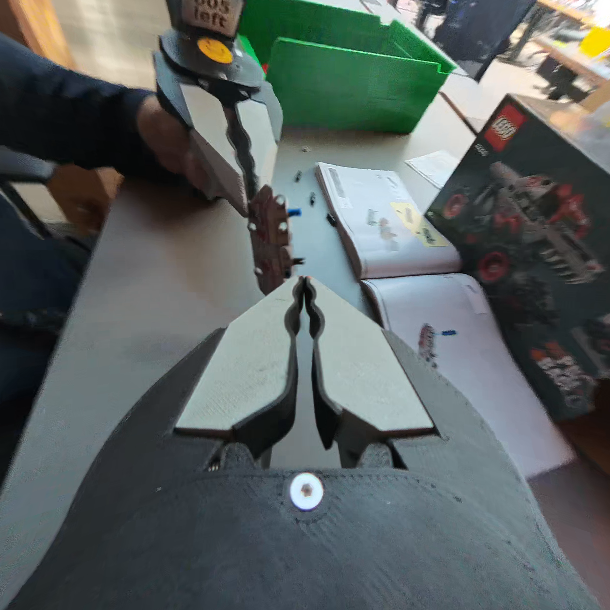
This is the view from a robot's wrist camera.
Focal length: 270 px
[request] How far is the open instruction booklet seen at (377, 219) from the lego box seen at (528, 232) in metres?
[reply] That's roughly 0.147 meters.
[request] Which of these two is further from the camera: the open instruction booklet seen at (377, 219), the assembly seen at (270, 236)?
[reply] The open instruction booklet.
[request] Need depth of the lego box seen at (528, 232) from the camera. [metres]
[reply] Close to 0.240 meters.
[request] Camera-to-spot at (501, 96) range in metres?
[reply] Estimated at 3.256 meters.
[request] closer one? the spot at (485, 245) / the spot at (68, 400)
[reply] It looks like the spot at (68, 400) is nearer.
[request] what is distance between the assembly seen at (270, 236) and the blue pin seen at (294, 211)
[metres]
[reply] I get 0.022 meters.
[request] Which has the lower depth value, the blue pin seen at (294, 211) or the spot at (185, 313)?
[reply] The blue pin seen at (294, 211) is the nearer one.
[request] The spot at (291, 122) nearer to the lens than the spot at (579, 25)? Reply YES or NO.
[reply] YES
